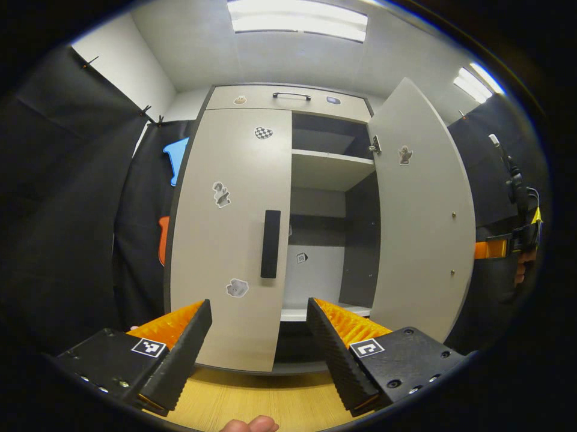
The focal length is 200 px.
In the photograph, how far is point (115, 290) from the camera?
562 mm

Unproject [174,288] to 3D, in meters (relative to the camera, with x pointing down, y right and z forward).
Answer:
(0.172, -0.232, 0.318)

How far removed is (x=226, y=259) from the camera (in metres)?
0.35

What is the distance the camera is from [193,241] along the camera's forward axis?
345 mm

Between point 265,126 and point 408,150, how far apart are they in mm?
329

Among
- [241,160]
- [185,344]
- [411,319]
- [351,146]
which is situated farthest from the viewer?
[351,146]

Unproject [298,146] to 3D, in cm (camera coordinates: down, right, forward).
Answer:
(-27.1, 3.9, 61.8)

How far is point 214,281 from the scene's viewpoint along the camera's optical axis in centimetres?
33.5

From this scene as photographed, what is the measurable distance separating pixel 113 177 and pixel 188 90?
5.162 ft

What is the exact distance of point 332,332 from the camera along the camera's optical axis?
9.0 cm

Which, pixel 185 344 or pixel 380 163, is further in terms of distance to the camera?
pixel 380 163

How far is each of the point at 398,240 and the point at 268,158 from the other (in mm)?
338

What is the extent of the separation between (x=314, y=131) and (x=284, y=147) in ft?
0.64

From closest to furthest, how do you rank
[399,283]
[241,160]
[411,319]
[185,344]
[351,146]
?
[185,344]
[411,319]
[399,283]
[241,160]
[351,146]

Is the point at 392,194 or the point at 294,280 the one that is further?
the point at 294,280

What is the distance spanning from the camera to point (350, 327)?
9.3 centimetres

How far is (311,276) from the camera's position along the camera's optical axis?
648 millimetres

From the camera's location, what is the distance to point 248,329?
0.32 metres

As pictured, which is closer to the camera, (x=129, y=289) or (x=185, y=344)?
(x=185, y=344)

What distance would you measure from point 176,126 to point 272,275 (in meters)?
1.10

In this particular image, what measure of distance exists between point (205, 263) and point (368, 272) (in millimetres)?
403

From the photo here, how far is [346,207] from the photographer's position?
674 millimetres

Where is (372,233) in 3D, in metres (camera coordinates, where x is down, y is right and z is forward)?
(0.050, 0.224, 0.476)
